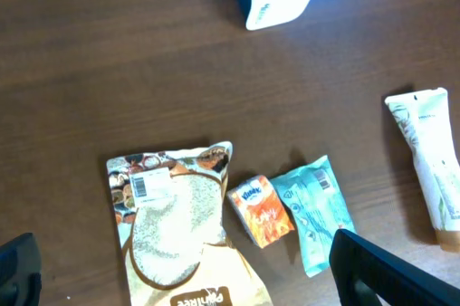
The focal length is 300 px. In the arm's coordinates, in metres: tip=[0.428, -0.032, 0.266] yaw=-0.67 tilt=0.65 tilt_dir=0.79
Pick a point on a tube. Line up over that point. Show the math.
Tube: pixel (418, 108)
Where the gripper would land: (165, 213)
Error right in the picture: about 0.342 m
Error up in the picture: about 0.143 m
Picture right, in the arm's axes = (cos(yaw), sin(yaw)) = (cos(-0.67), sin(-0.67)) = (0.784, -0.621)
Picture up, in the arm's axes = (-sin(yaw), cos(yaw)) = (0.621, 0.784)
Move = error right * picture right + error up * picture up = 0.342 * (0.784, -0.621) + 0.143 * (0.621, 0.784) = (0.357, -0.100) m
Target = tip + move = (0.428, -0.032) + (0.357, -0.100) = (0.785, -0.132) m
Length of the move = sqrt(0.357^2 + (-0.100)^2) = 0.371 m
Lined up already (within 0.02 m)? 0.371 >= 0.02, so no
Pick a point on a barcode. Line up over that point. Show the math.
Barcode: pixel (138, 180)
Where the gripper would land: (165, 213)
Error right in the picture: about -0.032 m
Error up in the picture: about 0.039 m
Picture right, in the arm's axes = (cos(yaw), sin(yaw)) = (cos(-0.67), sin(-0.67)) = (0.784, -0.621)
Picture up, in the arm's axes = (-sin(yaw), cos(yaw)) = (0.621, 0.784)
Move = error right * picture right + error up * picture up = -0.032 * (0.784, -0.621) + 0.039 * (0.621, 0.784) = (-0.001, 0.050) m
Target = tip + move = (0.428, -0.032) + (-0.001, 0.050) = (0.427, 0.018) m
Length of the move = sqrt((-0.001)^2 + 0.050^2) = 0.050 m
Lined up already (within 0.02 m)? 0.050 >= 0.02, so no
